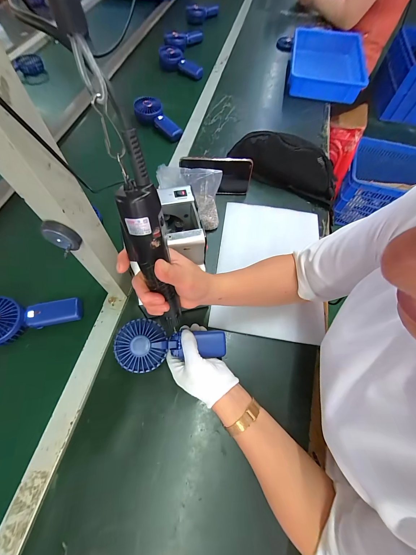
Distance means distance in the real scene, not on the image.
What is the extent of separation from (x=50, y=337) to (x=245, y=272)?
1.779 ft

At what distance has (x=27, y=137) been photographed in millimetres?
182

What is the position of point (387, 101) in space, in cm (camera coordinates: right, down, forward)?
(134.2, -130.9, 179.3)

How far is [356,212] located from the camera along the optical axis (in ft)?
4.357

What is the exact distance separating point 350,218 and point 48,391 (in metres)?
1.610

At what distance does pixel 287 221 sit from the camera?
0.626 m

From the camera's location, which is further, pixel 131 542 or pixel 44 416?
pixel 44 416

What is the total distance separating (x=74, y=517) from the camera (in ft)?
0.945

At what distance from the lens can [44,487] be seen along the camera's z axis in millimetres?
300

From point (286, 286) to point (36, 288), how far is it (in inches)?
23.84

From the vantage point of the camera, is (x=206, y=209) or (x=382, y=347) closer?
(x=382, y=347)

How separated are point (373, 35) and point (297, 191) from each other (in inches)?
45.01

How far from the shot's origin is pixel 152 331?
35.3 cm

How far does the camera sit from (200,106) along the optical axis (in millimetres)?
749

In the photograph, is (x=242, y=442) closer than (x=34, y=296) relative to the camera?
Yes

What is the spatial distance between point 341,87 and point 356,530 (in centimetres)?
106.5

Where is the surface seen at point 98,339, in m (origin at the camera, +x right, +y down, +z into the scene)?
(-0.204, 0.116, 0.402)

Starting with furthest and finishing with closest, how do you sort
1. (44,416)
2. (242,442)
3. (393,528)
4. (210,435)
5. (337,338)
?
1. (44,416)
2. (210,435)
3. (242,442)
4. (337,338)
5. (393,528)

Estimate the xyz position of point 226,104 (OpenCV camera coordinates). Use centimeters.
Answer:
(6.1, -56.7, 77.3)

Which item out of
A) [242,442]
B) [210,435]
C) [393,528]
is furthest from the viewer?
[210,435]

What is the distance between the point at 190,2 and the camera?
116.5 cm

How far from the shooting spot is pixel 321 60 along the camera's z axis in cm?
86.7

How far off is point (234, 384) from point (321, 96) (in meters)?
0.958
